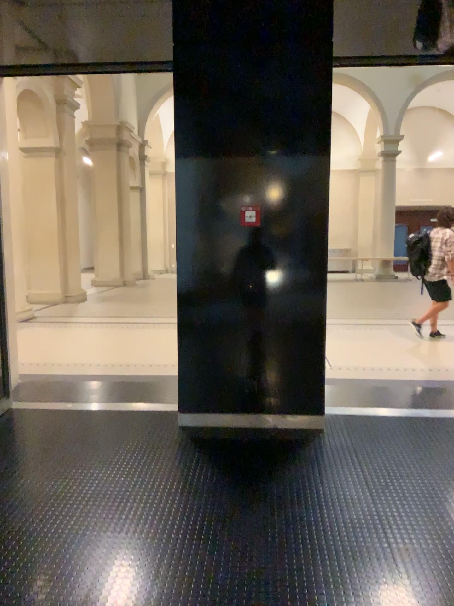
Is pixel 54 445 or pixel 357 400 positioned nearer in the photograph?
pixel 54 445

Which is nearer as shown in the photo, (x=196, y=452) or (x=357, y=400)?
(x=196, y=452)

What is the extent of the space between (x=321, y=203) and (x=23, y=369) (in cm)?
305

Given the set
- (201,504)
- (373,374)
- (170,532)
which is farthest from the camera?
(373,374)

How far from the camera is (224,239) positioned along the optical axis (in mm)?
3393

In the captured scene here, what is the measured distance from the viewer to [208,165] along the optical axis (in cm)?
335

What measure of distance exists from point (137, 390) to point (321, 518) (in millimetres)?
2453

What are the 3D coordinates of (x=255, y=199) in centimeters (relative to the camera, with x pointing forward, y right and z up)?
(335, 18, 68)

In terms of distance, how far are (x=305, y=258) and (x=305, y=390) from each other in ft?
2.97

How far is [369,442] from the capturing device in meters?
3.30

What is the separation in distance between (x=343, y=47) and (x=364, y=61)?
185 millimetres

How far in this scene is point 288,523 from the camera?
96.3 inches

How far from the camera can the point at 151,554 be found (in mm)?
2225

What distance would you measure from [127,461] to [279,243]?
1.68 metres

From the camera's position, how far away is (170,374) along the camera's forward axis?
4.69 m

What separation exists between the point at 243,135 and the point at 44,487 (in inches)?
95.9

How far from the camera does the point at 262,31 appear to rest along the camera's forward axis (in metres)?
3.24

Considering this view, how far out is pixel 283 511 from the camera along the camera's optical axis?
8.36ft

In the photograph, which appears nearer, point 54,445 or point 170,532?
point 170,532

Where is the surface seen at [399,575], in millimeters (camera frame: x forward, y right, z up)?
(2094, 710, -1132)

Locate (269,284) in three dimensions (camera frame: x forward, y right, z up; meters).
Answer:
(3.40, 0.28, 0.12)

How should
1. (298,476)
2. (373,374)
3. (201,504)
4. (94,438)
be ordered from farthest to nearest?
1. (373,374)
2. (94,438)
3. (298,476)
4. (201,504)

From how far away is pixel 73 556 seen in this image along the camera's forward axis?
2.21 m
